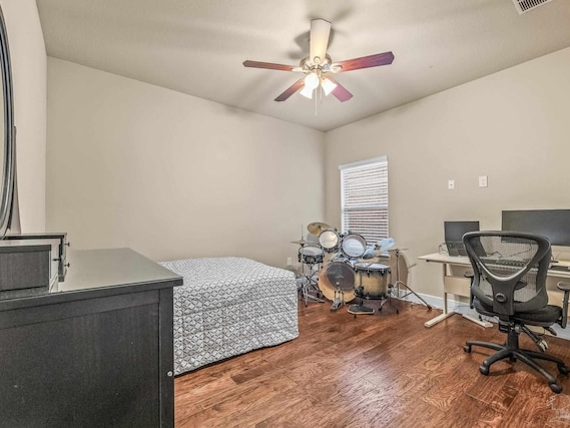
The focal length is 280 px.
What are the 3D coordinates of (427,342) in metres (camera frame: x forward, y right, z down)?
(2.55, 1.28, 1.15)

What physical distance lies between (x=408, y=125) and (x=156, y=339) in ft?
12.8

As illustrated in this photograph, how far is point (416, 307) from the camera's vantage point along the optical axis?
11.5 ft

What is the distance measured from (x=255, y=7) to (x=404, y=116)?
250 centimetres

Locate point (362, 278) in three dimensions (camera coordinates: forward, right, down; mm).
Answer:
(3309, 904, 752)

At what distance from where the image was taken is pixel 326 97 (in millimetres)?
3575

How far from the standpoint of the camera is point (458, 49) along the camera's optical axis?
2552mm

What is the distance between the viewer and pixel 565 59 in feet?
8.49

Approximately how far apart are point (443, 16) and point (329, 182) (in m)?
2.92

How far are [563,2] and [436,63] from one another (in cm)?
90

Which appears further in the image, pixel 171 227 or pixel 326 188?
pixel 326 188

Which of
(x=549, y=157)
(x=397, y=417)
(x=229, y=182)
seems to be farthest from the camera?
(x=229, y=182)

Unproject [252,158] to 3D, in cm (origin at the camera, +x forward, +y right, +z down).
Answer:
(402, -46, -79)

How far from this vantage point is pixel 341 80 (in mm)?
3076

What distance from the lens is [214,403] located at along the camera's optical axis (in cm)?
173

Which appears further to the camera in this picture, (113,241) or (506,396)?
(113,241)

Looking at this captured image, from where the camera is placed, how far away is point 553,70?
104 inches

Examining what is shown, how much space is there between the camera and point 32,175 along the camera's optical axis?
1.99m

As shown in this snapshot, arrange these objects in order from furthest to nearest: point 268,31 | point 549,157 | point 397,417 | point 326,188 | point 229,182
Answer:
point 326,188 → point 229,182 → point 549,157 → point 268,31 → point 397,417

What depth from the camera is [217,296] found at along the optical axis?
223 centimetres

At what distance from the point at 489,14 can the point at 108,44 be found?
3.11 metres

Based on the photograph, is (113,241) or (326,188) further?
(326,188)

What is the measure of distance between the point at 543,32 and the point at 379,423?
3.21 metres
